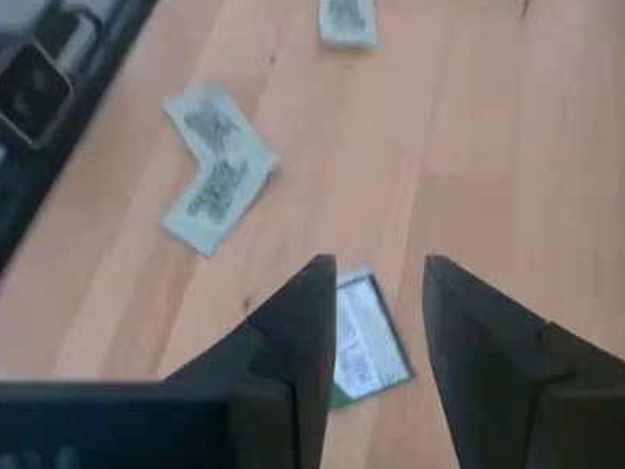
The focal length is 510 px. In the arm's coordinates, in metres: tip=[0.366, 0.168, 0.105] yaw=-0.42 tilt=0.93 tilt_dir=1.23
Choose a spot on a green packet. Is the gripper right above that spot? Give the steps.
Green packet: pixel (372, 360)
Going straight down, the gripper lands at: (389, 397)
Gap right in the image ≈ -0.007 m
Gap up in the image ≈ 0.015 m
Image right, in the arm's axes = (cos(yaw), sin(yaw)) = (cos(-0.42), sin(-0.42)) = (0.913, -0.408)
Image up, in the arm's axes = (-sin(yaw), cos(yaw)) = (0.408, 0.913)
Move = gap right * image right + gap up * image up = -0.007 * (0.913, -0.408) + 0.015 * (0.408, 0.913) = (0.000, 0.017) m
New position = tip + move = (0.366, 0.168) + (0.000, 0.017) = (0.366, 0.185) m
Distance to move = sqrt(0.000^2 + 0.017^2) = 0.017 m
Lined up (within 0.02 m)? 0.017 < 0.02, so yes
